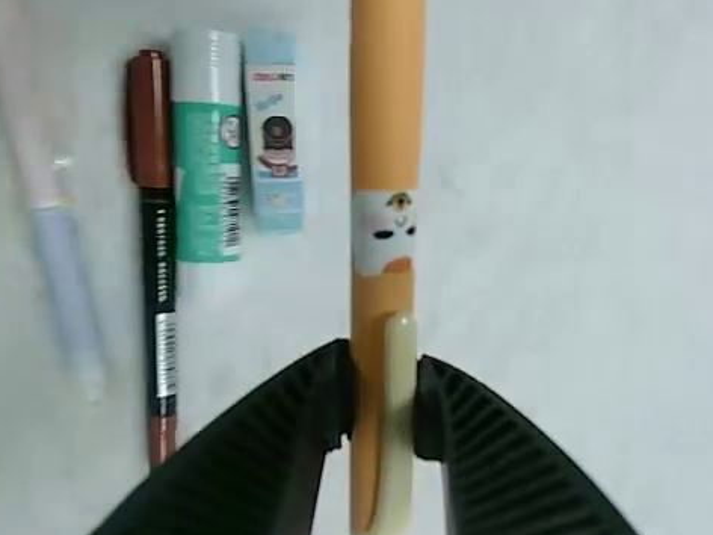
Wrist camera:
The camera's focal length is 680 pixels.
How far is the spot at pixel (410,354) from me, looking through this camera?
approximately 12.4 cm
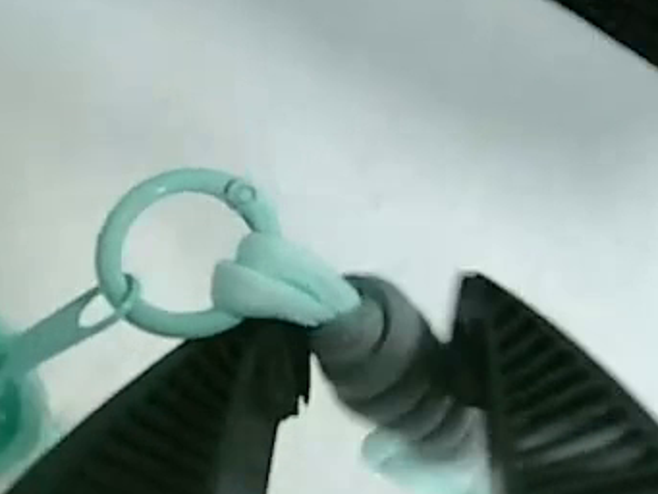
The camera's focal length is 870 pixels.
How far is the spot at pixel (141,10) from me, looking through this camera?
approximately 37.9 cm
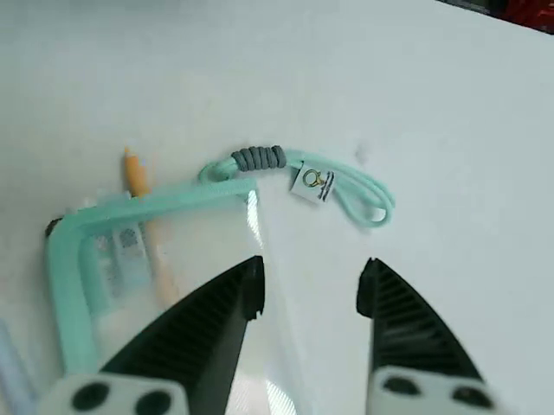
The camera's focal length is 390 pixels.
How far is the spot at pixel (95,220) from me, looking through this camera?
approximately 23.0 cm
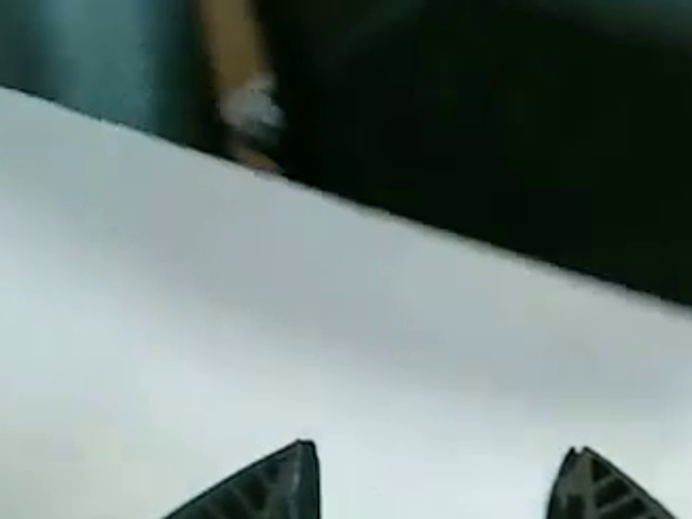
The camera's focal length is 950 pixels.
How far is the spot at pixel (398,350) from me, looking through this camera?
approximately 46.7 cm
